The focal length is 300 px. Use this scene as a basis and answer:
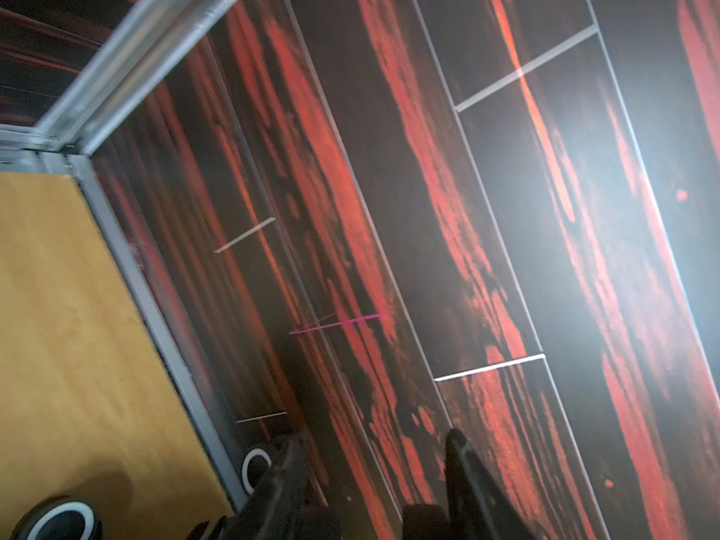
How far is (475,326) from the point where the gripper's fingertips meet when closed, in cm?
23.5

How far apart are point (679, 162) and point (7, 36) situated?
614 mm

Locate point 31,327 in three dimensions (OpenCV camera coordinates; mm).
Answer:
(-376, 62, 350)

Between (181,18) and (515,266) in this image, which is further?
(181,18)

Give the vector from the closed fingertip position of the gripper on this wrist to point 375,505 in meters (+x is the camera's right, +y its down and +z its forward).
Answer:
(0.002, -0.002, -0.030)

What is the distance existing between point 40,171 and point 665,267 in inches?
27.61

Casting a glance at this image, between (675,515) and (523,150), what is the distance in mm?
341

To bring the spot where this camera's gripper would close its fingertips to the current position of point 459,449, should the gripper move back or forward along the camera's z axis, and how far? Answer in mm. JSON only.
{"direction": "back", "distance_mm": 23}

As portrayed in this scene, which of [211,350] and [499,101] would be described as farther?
[211,350]

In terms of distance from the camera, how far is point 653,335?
253 mm

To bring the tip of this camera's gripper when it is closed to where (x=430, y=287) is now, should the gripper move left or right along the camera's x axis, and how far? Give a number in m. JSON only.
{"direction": "right", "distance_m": 0.072}

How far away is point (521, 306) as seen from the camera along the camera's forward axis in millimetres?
285

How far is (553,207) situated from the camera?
0.262 meters

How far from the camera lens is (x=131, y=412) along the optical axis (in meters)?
0.405

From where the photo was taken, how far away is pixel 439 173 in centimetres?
29.2

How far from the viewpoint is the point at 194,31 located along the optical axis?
1.147 feet

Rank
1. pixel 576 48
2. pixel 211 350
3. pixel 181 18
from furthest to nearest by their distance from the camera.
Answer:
pixel 211 350, pixel 181 18, pixel 576 48

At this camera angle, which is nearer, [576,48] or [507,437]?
[576,48]

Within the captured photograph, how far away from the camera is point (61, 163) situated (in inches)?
16.78

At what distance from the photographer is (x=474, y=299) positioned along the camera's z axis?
29.8 centimetres

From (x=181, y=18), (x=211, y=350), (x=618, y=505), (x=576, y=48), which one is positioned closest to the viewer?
(x=576, y=48)

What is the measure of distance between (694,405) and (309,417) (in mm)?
388

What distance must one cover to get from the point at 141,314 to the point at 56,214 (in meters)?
0.160

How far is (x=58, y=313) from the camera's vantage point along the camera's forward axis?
37.5cm

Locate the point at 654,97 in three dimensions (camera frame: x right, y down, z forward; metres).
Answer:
(0.219, -0.120, 0.221)

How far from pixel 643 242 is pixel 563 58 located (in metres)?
0.154

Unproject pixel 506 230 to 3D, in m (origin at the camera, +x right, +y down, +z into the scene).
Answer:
(0.137, -0.034, 0.280)
